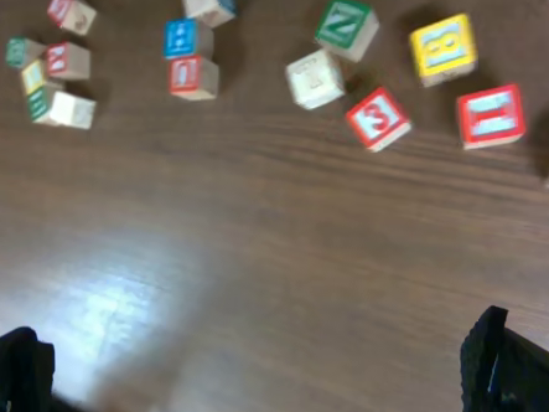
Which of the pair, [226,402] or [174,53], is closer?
[174,53]

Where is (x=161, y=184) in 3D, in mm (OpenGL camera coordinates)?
(-111, 21, -385)

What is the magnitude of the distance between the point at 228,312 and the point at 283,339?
55 millimetres

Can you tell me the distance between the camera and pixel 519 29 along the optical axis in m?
0.270

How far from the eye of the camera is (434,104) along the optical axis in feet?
0.951

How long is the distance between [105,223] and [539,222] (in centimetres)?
37.8

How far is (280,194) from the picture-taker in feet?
1.104

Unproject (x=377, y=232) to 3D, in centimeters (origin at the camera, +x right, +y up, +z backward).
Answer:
(7.5, -2.0, -30.7)

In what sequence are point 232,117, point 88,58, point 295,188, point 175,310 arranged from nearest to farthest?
point 295,188
point 232,117
point 175,310
point 88,58

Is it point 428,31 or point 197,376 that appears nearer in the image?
point 428,31

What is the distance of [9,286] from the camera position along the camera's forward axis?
48.8cm

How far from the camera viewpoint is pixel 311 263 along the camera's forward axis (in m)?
0.328

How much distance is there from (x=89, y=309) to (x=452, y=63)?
1.353 ft

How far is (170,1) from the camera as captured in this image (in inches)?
14.79

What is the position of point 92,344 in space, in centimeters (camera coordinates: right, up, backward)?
(-20.3, -15.4, -43.0)

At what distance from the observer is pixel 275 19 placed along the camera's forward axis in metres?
0.334

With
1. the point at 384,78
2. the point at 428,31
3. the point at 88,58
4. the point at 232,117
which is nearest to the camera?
the point at 428,31

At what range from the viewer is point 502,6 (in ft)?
0.895

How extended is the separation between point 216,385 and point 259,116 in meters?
0.246

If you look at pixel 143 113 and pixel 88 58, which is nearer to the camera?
pixel 143 113

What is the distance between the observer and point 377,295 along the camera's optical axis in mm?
309

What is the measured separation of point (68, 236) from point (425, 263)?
14.63 inches

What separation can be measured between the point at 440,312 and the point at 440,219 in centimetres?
6.5
